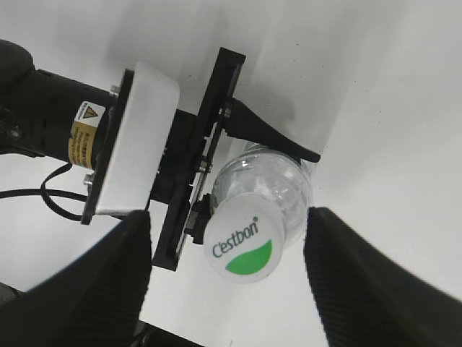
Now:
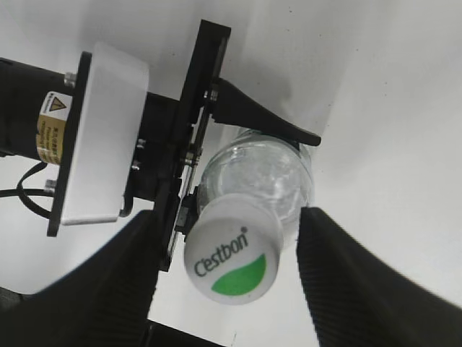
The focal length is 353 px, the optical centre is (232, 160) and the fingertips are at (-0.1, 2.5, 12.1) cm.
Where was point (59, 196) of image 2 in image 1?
[95, 188]
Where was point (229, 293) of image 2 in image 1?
[240, 272]
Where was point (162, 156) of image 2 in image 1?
[180, 163]
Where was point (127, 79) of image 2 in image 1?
[162, 94]
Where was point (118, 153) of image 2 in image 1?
[149, 155]
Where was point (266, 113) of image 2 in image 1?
[272, 131]
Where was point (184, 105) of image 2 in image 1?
[201, 119]
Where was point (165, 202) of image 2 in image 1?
[178, 206]
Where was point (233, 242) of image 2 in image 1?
[246, 229]
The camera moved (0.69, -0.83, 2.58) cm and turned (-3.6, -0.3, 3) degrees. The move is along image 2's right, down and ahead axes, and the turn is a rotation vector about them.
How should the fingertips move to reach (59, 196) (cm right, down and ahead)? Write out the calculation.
Same point in image 1: (95, 188)
Lens distortion: small
Corrected for the turn = (95, 188) rotated by (3.6, 0.3, -3) degrees = (99, 173)
Parallax in x = 99 - 59 = 40 px
Pixels from centre = 99 - 232 = -133 px
Depth = (focal length * move right - pixels from centre * move ahead) / parallax = (353 * 0.69 - (-133) * 2.58) / 40 = (243.57 - (-343.14)) / 40 = 586.71 / 40 = 14.7 cm
Right of the camera = (x - centre x) * depth / focal length = (59 - 232) * 14.7 / 353 = -7.2 cm
Down from the camera = (y - centre y) * depth / focal length = (196 - 160) * 14.7 / 353 = 1.5 cm
From the fingertips = (right, down, depth) - fingertips = (-7.2, 1.5, 14.7) - (-0.1, 2.5, 12.1) = (-7.1, -1.0, 2.6) cm
Between the fingers? no
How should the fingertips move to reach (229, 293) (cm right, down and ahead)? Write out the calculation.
Same point in image 1: (240, 272)
Lens distortion: small
Corrected for the turn = (240, 272) rotated by (3.6, 0.3, -3) degrees = (247, 247)
Parallax in y = 247 - 293 = -46 px
Pixels from centre = 247 - 160 = 87 px
Depth = (focal length * move down - pixels from centre * move ahead) / parallax = (353 * (-0.83) - 87 * 2.58) / (-46) = (-292.99 - 224.46) / (-46) = -517.45 / (-46) = 11.2 cm
Right of the camera = (x - centre x) * depth / focal length = (229 - 232) * 11.2 / 353 = -0.1 cm
Down from the camera = (y - centre y) * depth / focal length = (293 - 160) * 11.2 / 353 = 4.2 cm
From the fingertips = (right, down, depth) - fingertips = (-0.1, 4.2, 11.2) - (-0.1, 2.5, 12.1) = (0.0, 1.7, -0.9) cm
Between the fingers? maybe
